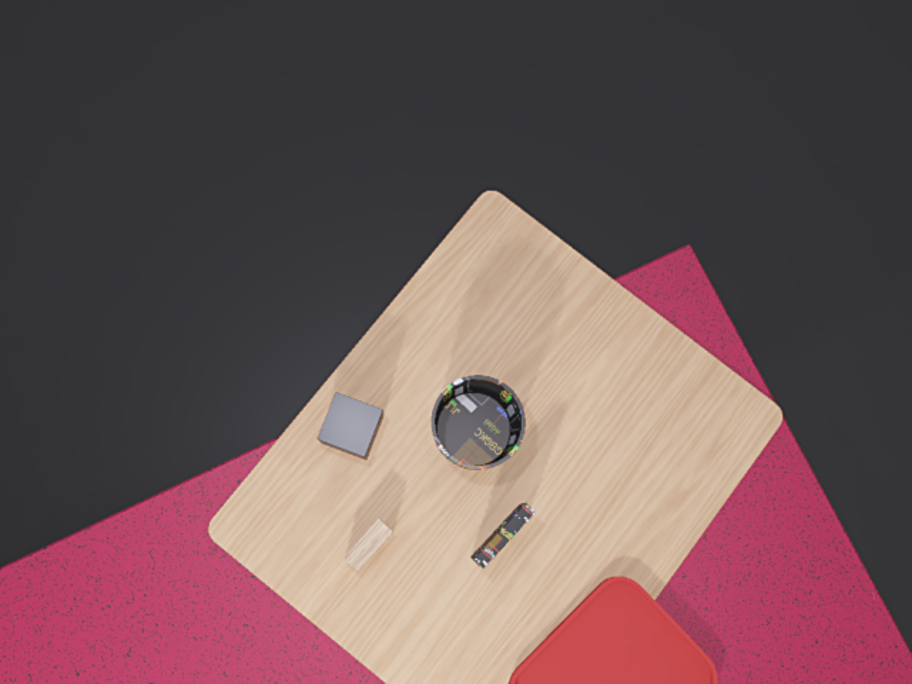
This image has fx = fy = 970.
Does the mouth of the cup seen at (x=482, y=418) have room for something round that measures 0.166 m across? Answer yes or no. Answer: no
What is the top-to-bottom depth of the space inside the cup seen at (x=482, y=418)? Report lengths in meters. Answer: 0.065 m
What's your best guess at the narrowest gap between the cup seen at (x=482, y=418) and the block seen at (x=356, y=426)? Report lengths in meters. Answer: 0.045 m
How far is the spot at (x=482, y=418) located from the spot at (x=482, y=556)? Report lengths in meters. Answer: 0.139 m
